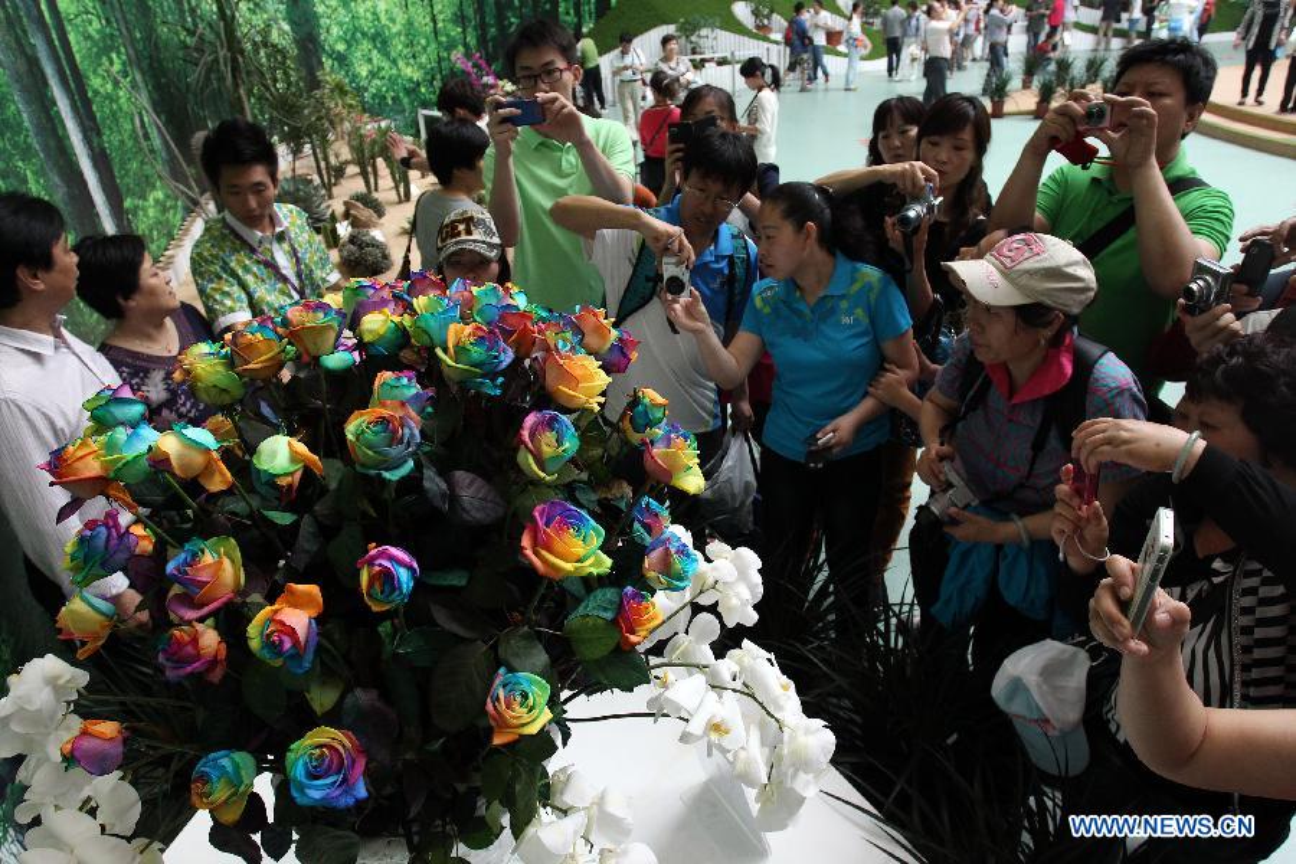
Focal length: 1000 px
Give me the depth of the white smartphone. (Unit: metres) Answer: 1.02m
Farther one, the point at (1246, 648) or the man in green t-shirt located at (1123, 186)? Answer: the man in green t-shirt located at (1123, 186)
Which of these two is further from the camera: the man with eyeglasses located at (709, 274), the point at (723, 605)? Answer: the man with eyeglasses located at (709, 274)
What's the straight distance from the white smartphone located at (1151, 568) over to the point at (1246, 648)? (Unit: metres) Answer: 0.48m
